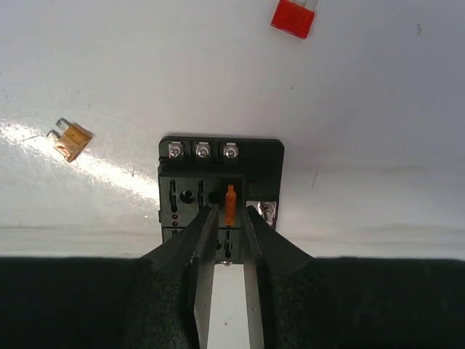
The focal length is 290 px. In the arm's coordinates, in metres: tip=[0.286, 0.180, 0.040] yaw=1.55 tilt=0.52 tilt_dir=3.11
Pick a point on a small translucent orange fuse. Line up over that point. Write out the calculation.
Small translucent orange fuse: at (229, 205)
Going straight down, the gripper lands at: (223, 206)
Offset right in the image ≈ 0.003 m
Offset up in the image ≈ 0.000 m
Image right, in the arm's axes = (cos(yaw), sin(yaw)) = (cos(1.55), sin(1.55)) = (0.021, 1.000)
Image up, in the arm's axes = (-sin(yaw), cos(yaw)) = (-1.000, 0.021)
Move = offset right * image right + offset up * image up = 0.003 * (0.021, 1.000) + 0.000 * (-1.000, 0.021) = (0.000, 0.003) m
Target = tip + move = (0.286, 0.180) + (0.000, 0.003) = (0.286, 0.183) m
Length of the move = sqrt(0.000^2 + 0.003^2) = 0.003 m
Lined up already (within 0.02 m)? 0.003 < 0.02, so yes
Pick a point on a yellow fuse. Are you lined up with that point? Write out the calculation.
Yellow fuse: at (71, 142)
Going straight down, the gripper lands at: (223, 206)
Offset right in the image ≈ -0.085 m
Offset up in the image ≈ 0.031 m
Image right, in the arm's axes = (cos(yaw), sin(yaw)) = (cos(1.55), sin(1.55)) = (0.021, 1.000)
Image up, in the arm's axes = (-sin(yaw), cos(yaw)) = (-1.000, 0.021)
Move = offset right * image right + offset up * image up = -0.085 * (0.021, 1.000) + 0.031 * (-1.000, 0.021) = (-0.033, -0.084) m
Target = tip + move = (0.286, 0.180) + (-0.033, -0.084) = (0.253, 0.096) m
Length of the move = sqrt((-0.033)^2 + (-0.084)^2) = 0.090 m
Lined up (within 0.02 m)? 0.090 >= 0.02, so no
